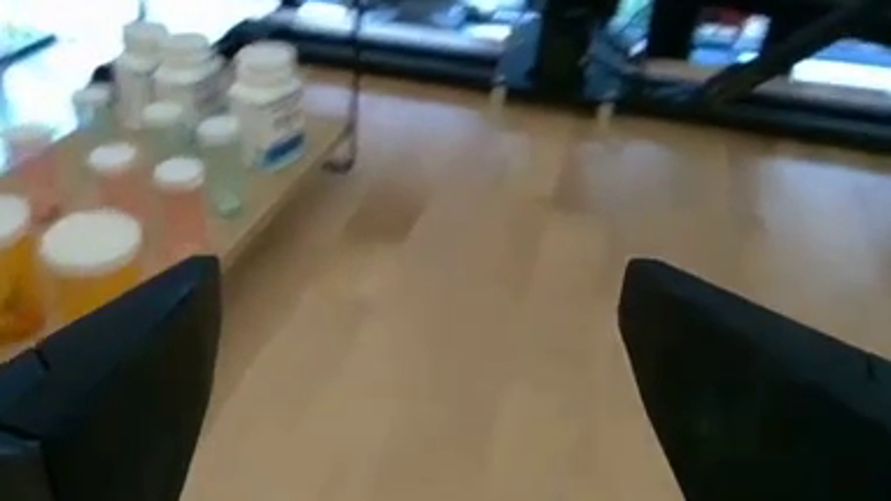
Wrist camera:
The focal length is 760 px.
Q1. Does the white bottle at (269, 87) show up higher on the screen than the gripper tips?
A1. Yep.

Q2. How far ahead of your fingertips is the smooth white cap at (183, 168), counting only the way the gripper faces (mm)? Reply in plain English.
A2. In the pointing direction, the distance still to close between the jaws and the smooth white cap at (183, 168) is 312 mm.

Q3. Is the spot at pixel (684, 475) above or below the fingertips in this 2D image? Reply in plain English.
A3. In the 2D image, the spot at pixel (684, 475) is below the fingertips.

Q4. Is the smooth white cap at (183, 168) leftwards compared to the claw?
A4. yep

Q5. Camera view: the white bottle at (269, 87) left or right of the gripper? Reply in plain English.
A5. In the photo, the white bottle at (269, 87) is found to the left of the gripper.

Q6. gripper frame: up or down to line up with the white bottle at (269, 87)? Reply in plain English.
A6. In gripper coordinates, pointing straight at the white bottle at (269, 87) requires the gripper to move down.

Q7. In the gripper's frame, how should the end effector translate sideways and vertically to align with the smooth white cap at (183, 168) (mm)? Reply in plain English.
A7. In the tool frame, pointing the fingers straight at the smooth white cap at (183, 168) calls for a shift of 108 mm left and 90 mm down.

